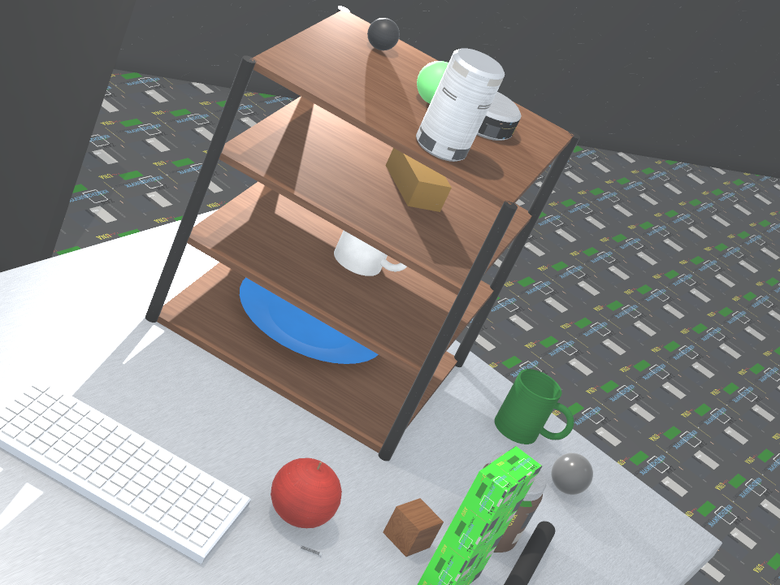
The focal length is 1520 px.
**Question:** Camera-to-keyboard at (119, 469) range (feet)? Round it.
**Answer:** 6 ft

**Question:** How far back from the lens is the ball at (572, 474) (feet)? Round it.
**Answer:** 7 ft

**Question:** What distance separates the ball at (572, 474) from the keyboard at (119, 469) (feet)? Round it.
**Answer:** 2 ft

